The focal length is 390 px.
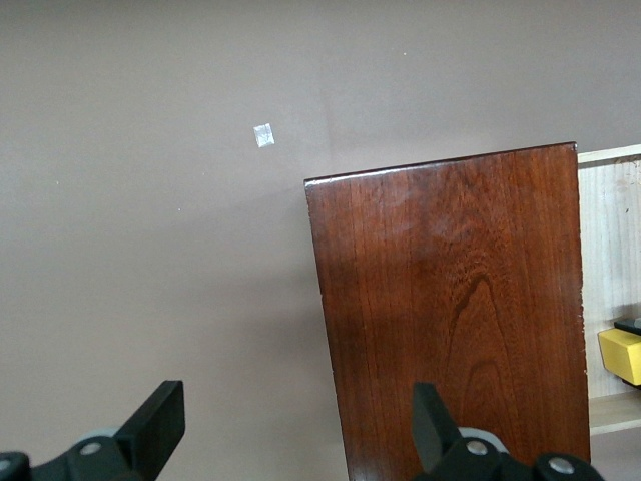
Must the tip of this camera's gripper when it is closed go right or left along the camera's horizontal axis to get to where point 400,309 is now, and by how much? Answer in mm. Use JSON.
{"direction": "right", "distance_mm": 85}

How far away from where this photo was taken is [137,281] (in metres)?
0.592

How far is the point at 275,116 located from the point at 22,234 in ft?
1.384

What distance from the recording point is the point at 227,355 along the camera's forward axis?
0.609 metres

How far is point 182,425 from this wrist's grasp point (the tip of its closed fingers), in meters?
0.047

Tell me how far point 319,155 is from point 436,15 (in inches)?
9.91

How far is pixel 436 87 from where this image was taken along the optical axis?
550 mm

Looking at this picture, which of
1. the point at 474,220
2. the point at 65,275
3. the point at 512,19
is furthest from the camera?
the point at 65,275

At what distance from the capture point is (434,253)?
1.219ft

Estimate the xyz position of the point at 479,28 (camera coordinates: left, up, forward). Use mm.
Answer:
(-218, 303, 539)

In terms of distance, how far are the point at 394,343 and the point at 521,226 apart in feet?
0.543

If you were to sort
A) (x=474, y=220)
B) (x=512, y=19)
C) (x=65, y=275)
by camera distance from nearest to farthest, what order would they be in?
(x=474, y=220)
(x=512, y=19)
(x=65, y=275)

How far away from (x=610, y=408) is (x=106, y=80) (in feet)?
2.601

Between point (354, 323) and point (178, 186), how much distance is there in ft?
1.143

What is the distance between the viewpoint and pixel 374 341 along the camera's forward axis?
0.384 m

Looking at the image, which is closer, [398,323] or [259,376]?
[398,323]

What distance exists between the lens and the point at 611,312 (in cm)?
47.9

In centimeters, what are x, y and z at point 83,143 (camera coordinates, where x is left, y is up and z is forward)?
(35.0, 14.7, 56.1)

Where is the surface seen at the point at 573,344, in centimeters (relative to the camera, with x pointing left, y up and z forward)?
(-25.0, -10.0, 38.6)

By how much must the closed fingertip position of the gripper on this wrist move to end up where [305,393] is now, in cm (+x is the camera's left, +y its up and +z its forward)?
(1.8, -17.5, 45.4)

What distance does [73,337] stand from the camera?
1.983 ft

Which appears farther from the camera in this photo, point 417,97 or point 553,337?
point 417,97

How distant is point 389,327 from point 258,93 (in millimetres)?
375

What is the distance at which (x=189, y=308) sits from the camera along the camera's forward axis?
59.8 cm

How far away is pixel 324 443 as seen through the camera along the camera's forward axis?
631 mm

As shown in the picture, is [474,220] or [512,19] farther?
[512,19]

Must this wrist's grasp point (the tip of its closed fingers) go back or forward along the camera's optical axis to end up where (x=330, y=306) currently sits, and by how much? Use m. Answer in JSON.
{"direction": "forward", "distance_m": 0.214}
